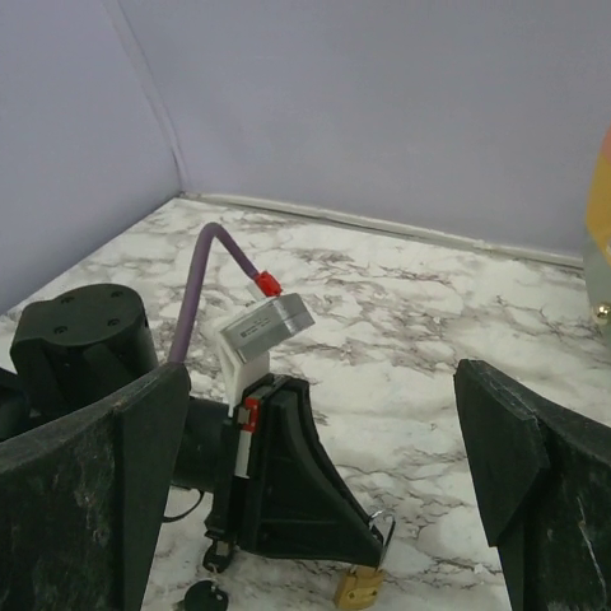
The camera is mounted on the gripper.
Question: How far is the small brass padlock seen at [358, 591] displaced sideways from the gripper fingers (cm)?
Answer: 1.5 to the right

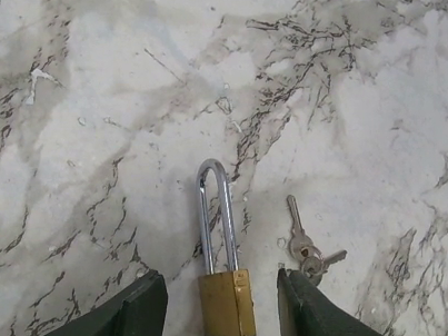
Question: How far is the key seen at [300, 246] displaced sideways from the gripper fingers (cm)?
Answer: 3.7 to the right

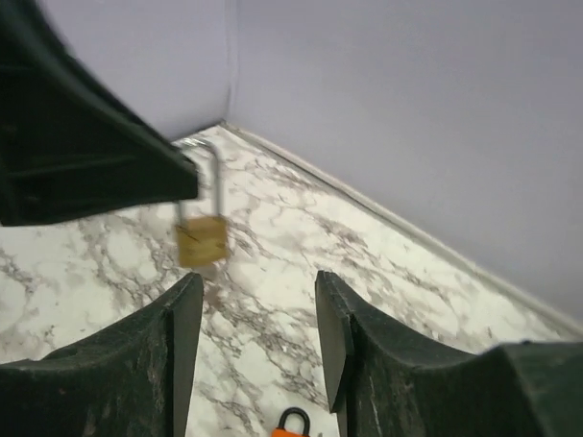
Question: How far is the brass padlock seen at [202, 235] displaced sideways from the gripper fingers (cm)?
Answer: 3.3 to the left

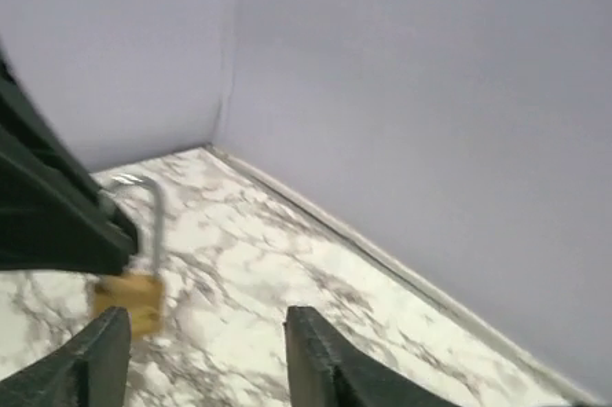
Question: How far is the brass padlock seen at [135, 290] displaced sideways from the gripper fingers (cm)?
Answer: 3.1 to the left

